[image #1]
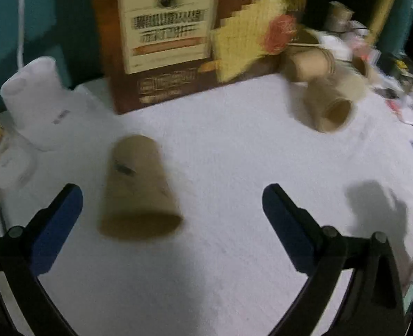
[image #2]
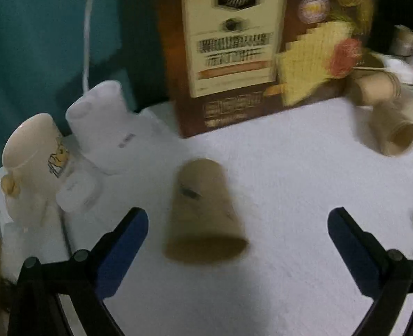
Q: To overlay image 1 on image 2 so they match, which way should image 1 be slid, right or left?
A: Right.
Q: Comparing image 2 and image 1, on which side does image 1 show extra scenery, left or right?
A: Right.
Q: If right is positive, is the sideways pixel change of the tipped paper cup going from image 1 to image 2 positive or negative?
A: Positive.
